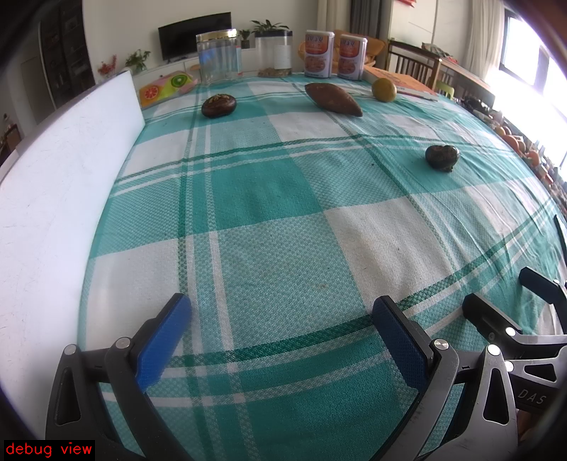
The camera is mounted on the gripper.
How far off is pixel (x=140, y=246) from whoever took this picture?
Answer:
About 0.132 m
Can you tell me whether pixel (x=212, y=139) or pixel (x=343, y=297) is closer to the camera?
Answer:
Pixel (x=343, y=297)
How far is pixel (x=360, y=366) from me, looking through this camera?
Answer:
About 0.090 m
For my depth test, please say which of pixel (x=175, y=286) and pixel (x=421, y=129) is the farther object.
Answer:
Pixel (x=421, y=129)
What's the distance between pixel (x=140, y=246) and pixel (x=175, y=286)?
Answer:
About 0.046 m
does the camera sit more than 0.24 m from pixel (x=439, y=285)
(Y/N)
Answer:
N
